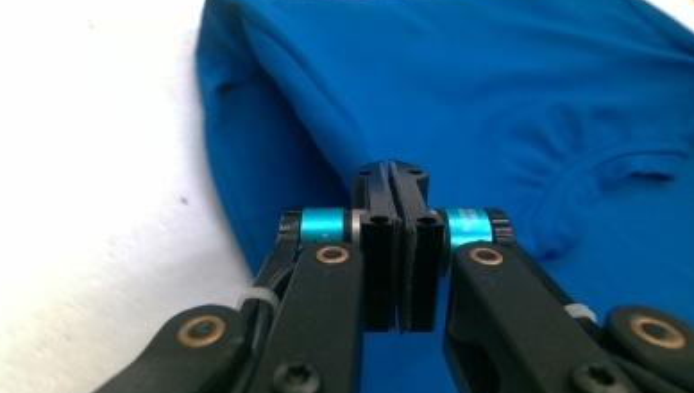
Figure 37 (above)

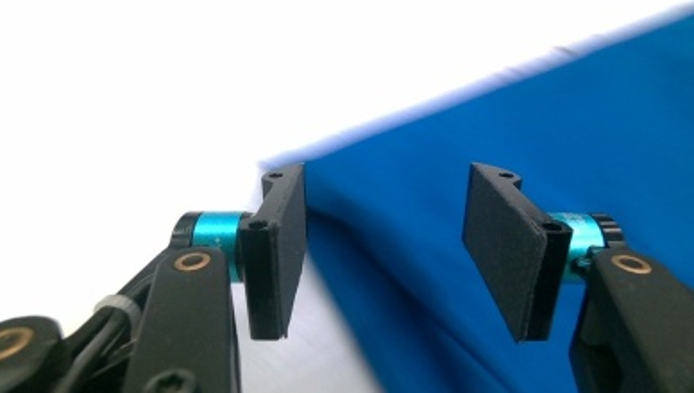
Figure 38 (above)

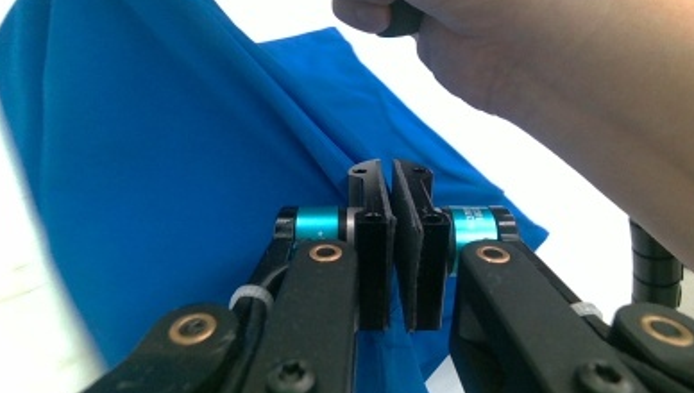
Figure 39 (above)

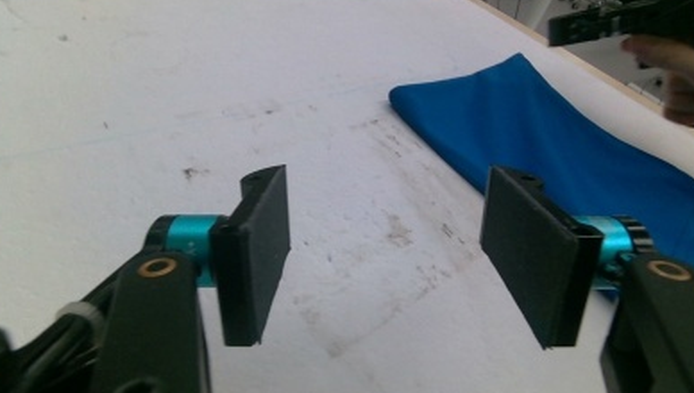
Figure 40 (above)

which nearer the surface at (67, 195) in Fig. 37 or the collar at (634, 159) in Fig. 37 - the surface at (67, 195) in Fig. 37
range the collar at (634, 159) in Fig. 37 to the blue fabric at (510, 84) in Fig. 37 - 0.088 metres
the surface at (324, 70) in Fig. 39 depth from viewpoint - 0.266 metres
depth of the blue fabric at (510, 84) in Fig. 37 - 0.216 metres
